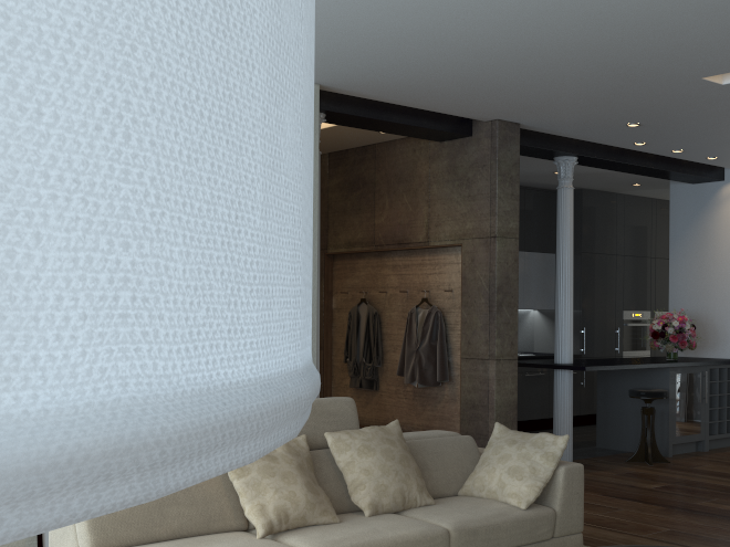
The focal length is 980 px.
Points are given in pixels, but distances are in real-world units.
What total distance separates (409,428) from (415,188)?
7.16 ft

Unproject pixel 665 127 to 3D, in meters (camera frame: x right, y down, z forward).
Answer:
(2.55, -1.24, 8.26)

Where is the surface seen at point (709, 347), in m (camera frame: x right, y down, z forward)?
(3.82, 0.82, 10.71)

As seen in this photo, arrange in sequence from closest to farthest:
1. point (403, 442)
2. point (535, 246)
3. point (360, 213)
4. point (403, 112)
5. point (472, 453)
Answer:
point (403, 442) < point (472, 453) < point (403, 112) < point (360, 213) < point (535, 246)

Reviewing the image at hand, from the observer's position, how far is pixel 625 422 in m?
9.94

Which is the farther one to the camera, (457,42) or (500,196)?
(500,196)

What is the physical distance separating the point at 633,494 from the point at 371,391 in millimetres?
2829

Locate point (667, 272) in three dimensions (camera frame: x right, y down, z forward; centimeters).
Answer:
(415, -2, 1330)

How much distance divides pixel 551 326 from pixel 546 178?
211 centimetres

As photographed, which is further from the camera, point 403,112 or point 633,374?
point 633,374

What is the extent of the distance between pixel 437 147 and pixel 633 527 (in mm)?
3764

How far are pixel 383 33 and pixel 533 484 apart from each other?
2668 millimetres

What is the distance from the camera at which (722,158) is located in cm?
981

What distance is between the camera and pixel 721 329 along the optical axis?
10.6m

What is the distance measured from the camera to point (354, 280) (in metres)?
9.65

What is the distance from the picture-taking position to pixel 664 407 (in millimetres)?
9579

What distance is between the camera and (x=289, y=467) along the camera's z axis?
15.1 feet

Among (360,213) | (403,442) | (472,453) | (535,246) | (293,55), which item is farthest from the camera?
(535,246)

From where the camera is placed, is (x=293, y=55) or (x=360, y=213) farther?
(x=360, y=213)

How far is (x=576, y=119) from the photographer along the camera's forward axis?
802 centimetres

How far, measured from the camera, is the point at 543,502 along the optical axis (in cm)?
519

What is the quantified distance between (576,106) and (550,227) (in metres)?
5.03

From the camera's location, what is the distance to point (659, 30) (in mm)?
5484
